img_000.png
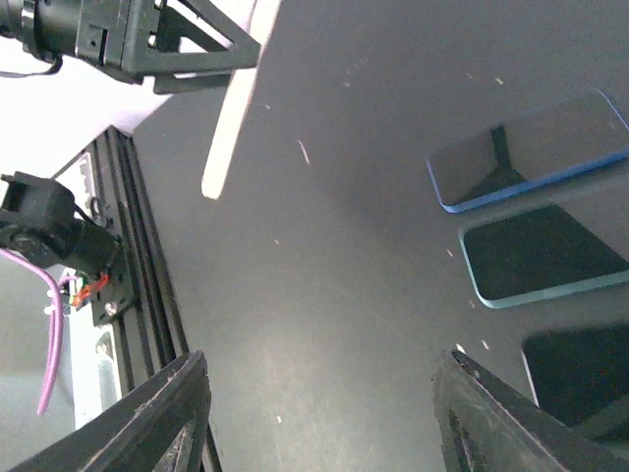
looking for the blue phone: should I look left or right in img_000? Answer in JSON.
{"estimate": "right"}
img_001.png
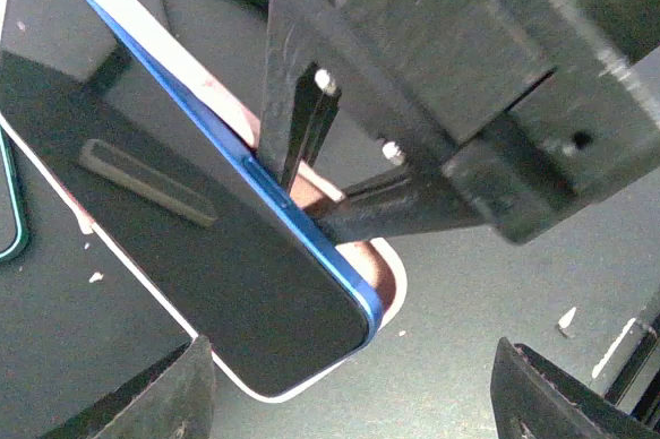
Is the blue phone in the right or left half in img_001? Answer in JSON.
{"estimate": "left"}
